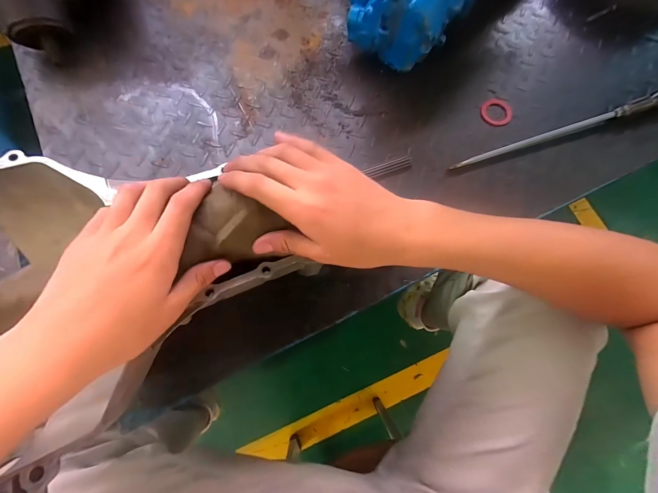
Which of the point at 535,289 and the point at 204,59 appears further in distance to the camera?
the point at 204,59

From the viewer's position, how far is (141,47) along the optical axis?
474 millimetres

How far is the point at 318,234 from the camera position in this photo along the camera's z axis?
232 millimetres

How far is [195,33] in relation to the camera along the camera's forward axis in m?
0.487

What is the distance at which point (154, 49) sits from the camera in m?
0.474

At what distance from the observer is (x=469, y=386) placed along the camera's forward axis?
14.57 inches

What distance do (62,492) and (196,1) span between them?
69.5cm

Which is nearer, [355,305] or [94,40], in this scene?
[355,305]

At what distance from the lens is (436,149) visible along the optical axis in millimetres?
436

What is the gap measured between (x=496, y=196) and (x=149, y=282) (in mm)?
422

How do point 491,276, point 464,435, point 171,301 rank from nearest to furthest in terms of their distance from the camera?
point 171,301, point 491,276, point 464,435

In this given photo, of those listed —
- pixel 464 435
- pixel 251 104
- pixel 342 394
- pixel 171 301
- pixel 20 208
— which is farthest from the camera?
pixel 342 394

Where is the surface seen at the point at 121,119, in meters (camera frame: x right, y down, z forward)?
(-0.305, -0.187, 0.436)

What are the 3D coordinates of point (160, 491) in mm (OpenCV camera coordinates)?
(-191, 278, 336)

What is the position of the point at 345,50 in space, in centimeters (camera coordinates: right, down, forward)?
(2.8, -32.2, 48.5)

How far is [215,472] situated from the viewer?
381mm

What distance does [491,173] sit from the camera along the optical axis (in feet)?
1.377

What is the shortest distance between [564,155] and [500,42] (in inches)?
8.43

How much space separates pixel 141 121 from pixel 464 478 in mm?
654

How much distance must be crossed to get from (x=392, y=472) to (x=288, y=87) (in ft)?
2.035

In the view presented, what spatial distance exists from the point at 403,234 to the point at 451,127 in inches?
11.67

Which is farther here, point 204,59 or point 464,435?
point 204,59

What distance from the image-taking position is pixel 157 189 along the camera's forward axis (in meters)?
0.233
